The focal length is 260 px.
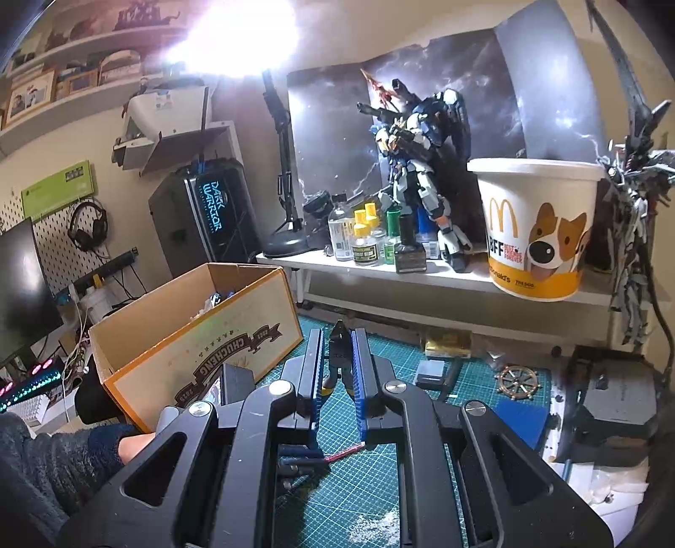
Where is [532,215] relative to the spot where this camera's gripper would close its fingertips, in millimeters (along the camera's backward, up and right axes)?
(-59, 89, 183)

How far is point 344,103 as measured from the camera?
440 mm

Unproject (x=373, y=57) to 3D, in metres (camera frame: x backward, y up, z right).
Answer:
(-0.389, 0.432, 0.078)

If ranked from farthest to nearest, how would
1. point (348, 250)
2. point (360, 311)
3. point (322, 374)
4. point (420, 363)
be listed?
point (360, 311) > point (348, 250) > point (420, 363) > point (322, 374)

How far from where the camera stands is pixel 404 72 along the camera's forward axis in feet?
1.20

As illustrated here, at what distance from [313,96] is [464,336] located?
52.5 centimetres

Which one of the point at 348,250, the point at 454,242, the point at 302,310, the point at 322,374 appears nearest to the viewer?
the point at 322,374

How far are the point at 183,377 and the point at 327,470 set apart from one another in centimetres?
21.5

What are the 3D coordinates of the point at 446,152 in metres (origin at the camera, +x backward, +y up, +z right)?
(-0.319, 0.169, 0.157)

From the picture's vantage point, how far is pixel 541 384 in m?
0.25

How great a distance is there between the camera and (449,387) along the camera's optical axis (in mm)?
305

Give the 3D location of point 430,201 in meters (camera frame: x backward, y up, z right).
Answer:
(-0.297, 0.086, 0.117)

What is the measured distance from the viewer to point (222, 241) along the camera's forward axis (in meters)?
0.62

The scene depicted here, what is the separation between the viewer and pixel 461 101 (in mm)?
262

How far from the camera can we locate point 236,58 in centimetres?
52.7

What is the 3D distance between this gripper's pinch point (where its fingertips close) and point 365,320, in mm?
401

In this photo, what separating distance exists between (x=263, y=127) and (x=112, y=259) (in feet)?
2.73

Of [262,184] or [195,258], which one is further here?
[262,184]

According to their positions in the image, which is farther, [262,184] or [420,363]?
[262,184]

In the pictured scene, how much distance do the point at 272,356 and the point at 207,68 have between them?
0.84 metres

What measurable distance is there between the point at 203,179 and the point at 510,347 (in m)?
0.73

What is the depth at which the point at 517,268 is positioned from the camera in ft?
0.73

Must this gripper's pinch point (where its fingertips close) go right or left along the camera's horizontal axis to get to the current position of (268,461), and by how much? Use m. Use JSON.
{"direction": "left", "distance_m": 0.017}

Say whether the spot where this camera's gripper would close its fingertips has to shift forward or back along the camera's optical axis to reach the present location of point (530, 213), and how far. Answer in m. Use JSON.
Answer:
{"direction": "forward", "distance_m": 0.060}

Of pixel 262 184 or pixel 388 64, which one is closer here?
pixel 388 64

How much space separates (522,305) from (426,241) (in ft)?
0.65

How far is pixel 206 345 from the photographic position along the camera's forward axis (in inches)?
12.41
